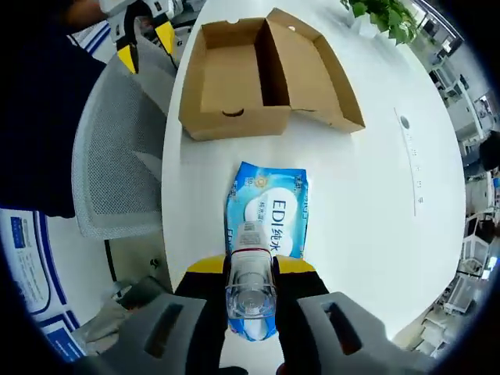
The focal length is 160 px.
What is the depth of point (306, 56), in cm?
25.6
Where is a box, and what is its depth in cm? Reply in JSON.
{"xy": [258, 69], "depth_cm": 30.4}
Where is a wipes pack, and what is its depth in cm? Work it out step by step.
Location: (266, 195)
Opposite edges: (227, 207), (307, 212)
Size in pixels = √((307 - 227)² + (212 - 207)²) = 80 px
Physical size ≈ 11.7 cm
Depth = focal length · physical size / size in pixels = 160 · 11.7 / 80 = 23.4 cm
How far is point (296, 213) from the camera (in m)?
0.23
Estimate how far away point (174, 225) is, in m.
0.27
